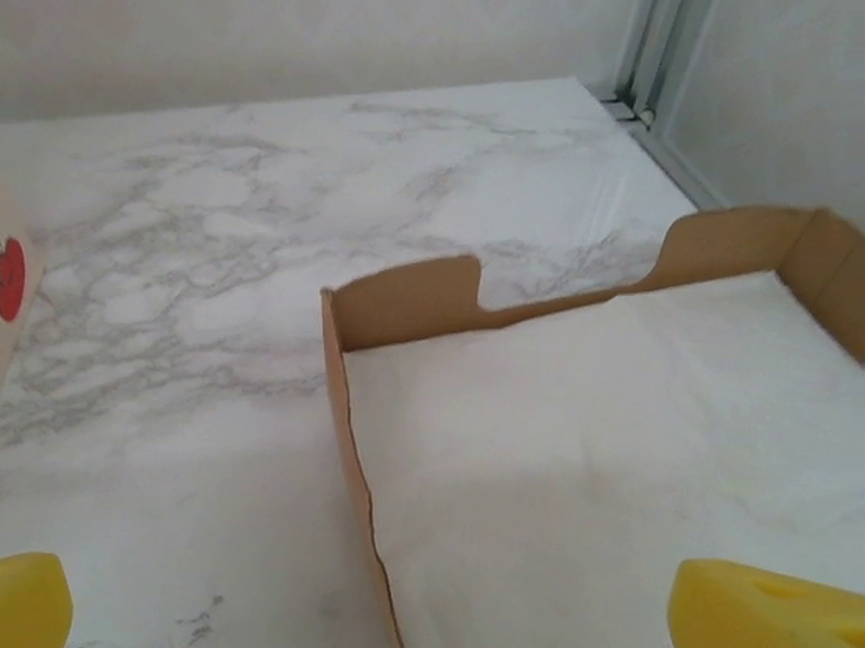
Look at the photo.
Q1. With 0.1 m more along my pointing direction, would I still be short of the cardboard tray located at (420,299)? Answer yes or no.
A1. yes

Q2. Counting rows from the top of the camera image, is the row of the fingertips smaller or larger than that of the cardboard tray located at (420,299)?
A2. larger

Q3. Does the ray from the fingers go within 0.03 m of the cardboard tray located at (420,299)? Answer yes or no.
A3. yes

